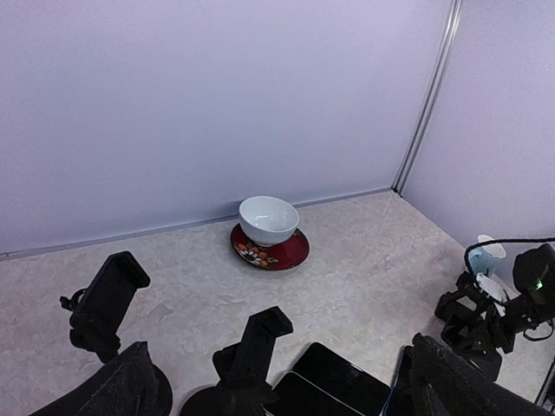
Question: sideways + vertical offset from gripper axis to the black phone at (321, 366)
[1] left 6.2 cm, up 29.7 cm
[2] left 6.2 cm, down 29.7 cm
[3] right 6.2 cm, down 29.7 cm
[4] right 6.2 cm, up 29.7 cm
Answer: 3

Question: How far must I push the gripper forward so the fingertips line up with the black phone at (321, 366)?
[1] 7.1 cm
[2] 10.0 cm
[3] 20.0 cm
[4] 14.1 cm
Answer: 3

